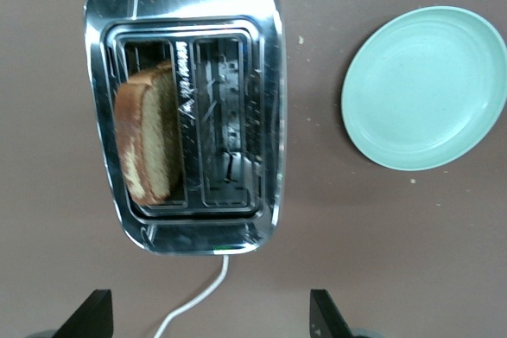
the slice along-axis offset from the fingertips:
9 centimeters.
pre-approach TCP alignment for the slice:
5 centimeters left, then 9 centimeters up.
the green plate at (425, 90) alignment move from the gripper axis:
25 centimeters right, then 14 centimeters up.
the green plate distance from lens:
42 centimeters.
